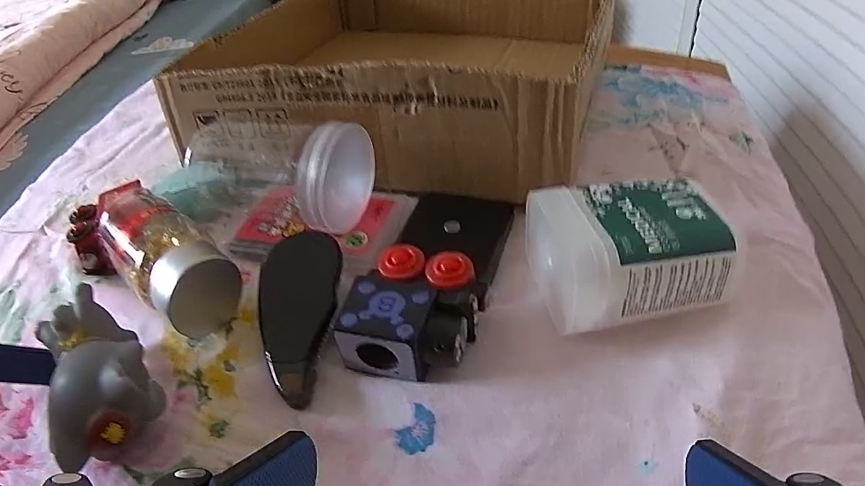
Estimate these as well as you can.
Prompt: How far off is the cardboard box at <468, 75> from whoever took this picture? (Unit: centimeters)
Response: ~25.2 cm

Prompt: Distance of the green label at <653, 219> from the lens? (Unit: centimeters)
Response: ~23.2 cm

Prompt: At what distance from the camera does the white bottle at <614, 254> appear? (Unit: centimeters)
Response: ~21.6 cm

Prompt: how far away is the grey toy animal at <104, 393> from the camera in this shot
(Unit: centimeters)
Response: ~16.9 cm

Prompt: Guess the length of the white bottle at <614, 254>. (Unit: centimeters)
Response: ~9.2 cm

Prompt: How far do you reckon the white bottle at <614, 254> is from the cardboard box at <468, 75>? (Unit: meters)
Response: ~0.110 m

